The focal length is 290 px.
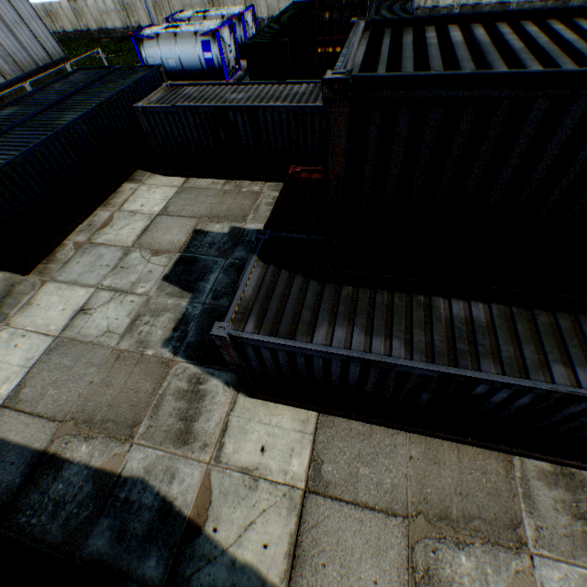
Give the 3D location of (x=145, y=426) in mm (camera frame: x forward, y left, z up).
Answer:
(6883, 3474, -3108)

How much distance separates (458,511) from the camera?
214 inches

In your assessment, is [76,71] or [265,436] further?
[76,71]

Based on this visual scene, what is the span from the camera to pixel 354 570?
506 centimetres

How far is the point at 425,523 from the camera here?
538 cm

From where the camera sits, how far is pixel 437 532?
528 centimetres

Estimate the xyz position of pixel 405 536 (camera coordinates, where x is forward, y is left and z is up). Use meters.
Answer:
(5.29, -2.02, -4.37)

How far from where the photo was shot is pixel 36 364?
26.8 feet

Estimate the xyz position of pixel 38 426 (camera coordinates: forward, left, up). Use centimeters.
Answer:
(708, 614, -322)

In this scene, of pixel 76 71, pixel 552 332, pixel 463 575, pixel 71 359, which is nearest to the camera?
pixel 552 332

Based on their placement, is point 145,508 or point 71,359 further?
point 71,359

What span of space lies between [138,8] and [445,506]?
50588 mm

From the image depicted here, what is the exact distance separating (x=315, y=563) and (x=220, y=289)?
6.96 m

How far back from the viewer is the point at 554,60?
298cm

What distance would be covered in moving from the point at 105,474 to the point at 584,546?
9.14 m

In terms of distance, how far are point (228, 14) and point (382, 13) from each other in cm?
1224

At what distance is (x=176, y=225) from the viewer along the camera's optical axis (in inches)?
457

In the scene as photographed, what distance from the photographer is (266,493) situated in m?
5.86

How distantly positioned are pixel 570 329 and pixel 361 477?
4452 mm

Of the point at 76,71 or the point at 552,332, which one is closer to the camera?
the point at 552,332

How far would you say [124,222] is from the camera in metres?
12.0

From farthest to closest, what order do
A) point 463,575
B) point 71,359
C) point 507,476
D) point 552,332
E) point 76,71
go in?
1. point 76,71
2. point 71,359
3. point 507,476
4. point 463,575
5. point 552,332

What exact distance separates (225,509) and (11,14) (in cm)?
3239
